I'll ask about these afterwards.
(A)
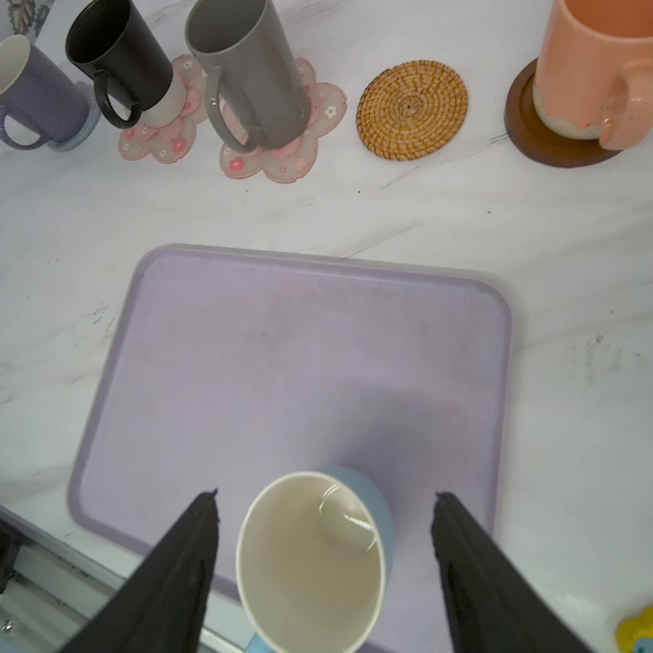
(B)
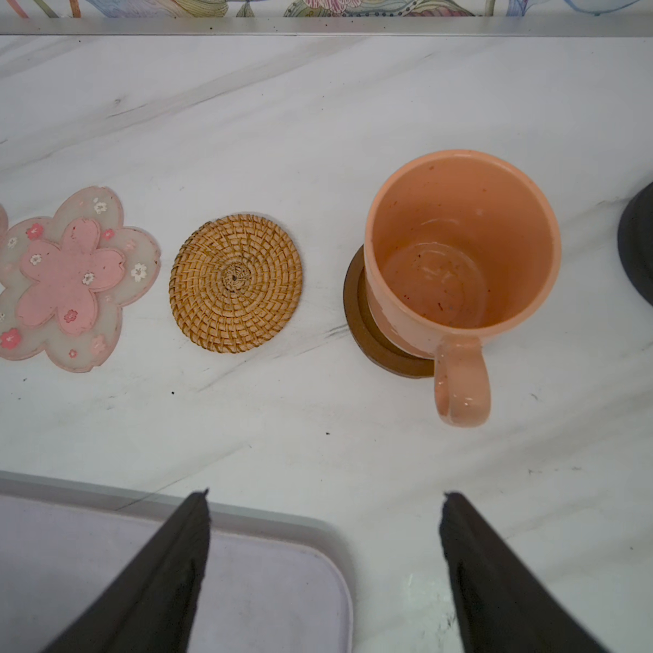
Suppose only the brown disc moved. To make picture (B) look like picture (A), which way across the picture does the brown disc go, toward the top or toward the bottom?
toward the top
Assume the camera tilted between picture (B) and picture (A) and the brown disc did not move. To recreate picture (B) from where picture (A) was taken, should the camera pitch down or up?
up
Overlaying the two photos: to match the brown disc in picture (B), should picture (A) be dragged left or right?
left
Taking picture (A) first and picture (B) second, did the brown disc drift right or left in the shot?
left
